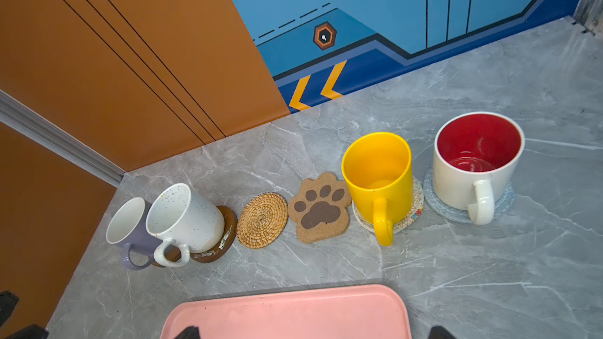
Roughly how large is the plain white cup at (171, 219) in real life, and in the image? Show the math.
Real size ≈ 11.5 cm
Edge pixels: (154, 202), (203, 251)
Apparent size = √((203 - 154)² + (251 - 202)²) = 69 px
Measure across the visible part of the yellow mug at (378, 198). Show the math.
Real size ≈ 13.0 cm
Edge pixels: (374, 132), (381, 245)
Apparent size = √((381 - 374)² + (245 - 132)²) = 113 px
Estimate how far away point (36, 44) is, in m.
0.47
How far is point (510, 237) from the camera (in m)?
0.28
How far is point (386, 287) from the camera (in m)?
0.29
